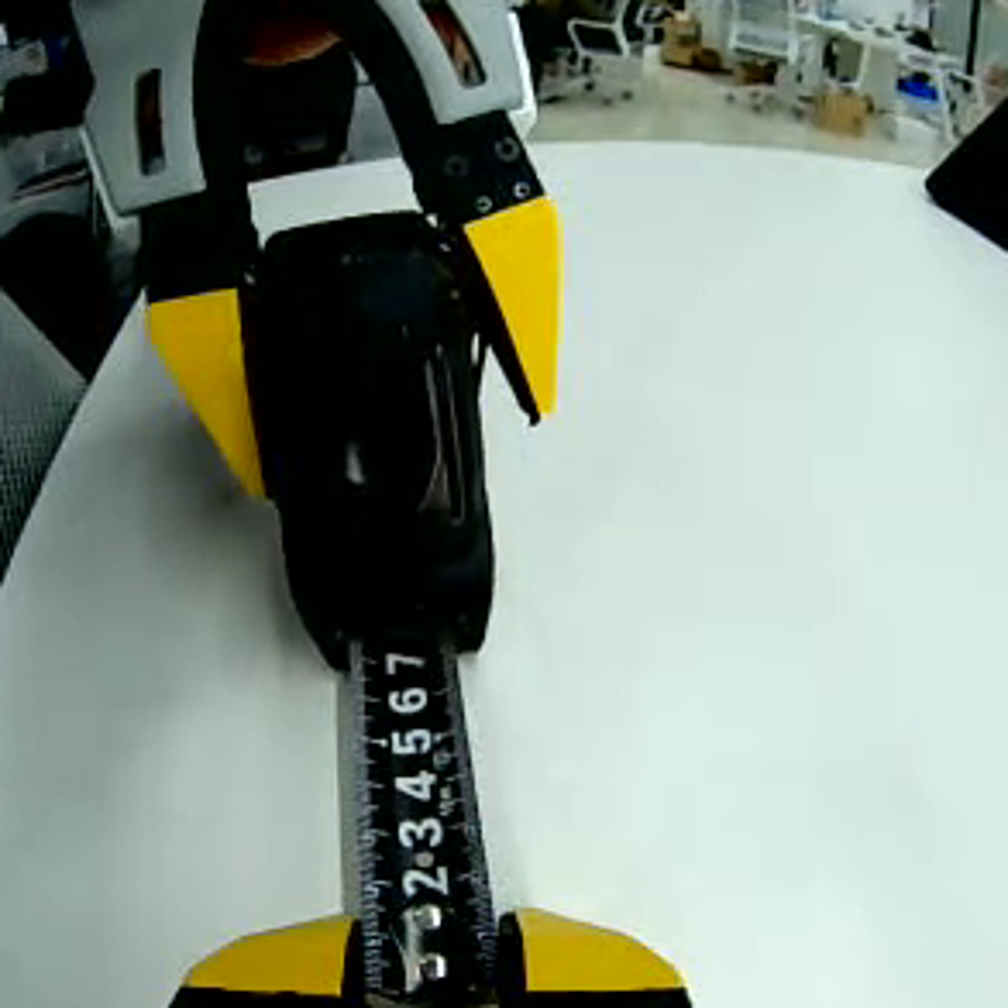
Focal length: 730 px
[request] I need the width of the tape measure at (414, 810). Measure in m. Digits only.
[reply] 0.022
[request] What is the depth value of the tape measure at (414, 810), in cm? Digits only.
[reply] 12.9
